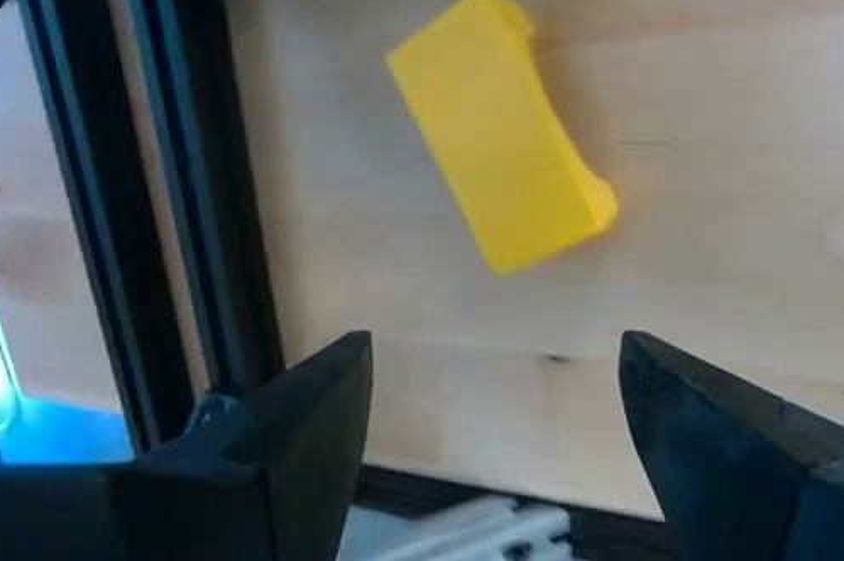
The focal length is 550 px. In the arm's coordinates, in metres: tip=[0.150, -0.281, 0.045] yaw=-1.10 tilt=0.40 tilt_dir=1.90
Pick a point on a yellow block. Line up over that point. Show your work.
Yellow block: pixel (498, 132)
Spot straight below the gripper: (566, 273)
Gap right in the image: about -0.012 m
Gap up in the image: about 0.042 m
Image right, in the arm's axes = (cos(yaw), sin(yaw)) = (cos(-1.10), sin(-1.10)) = (0.454, -0.891)
Image up, in the arm's axes = (-sin(yaw), cos(yaw)) = (0.891, 0.454)
Move = gap right * image right + gap up * image up = -0.012 * (0.454, -0.891) + 0.042 * (0.891, 0.454) = (0.032, 0.030) m
Target = tip + move = (0.150, -0.281) + (0.032, 0.030) = (0.182, -0.251) m
Length of the move = sqrt(0.032^2 + 0.030^2) = 0.044 m
Lined up to begin with (within 0.02 m)? 0.044 >= 0.02, so no
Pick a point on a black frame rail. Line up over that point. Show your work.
Black frame rail: pixel (176, 208)
Spot straight below the gripper: (566, 273)
Gap right in the image: about -0.134 m
Gap up in the image: about 0.014 m
Image right, in the arm's axes = (cos(yaw), sin(yaw)) = (cos(-1.10), sin(-1.10)) = (0.454, -0.891)
Image up, in the arm's axes = (-sin(yaw), cos(yaw)) = (0.891, 0.454)
Move = gap right * image right + gap up * image up = -0.134 * (0.454, -0.891) + 0.014 * (0.891, 0.454) = (-0.048, 0.126) m
Target = tip + move = (0.150, -0.281) + (-0.048, 0.126) = (0.102, -0.155) m
Length of the move = sqrt((-0.048)^2 + 0.126^2) = 0.135 m
Lined up to begin with (within 0.02 m)? 0.135 >= 0.02, so no
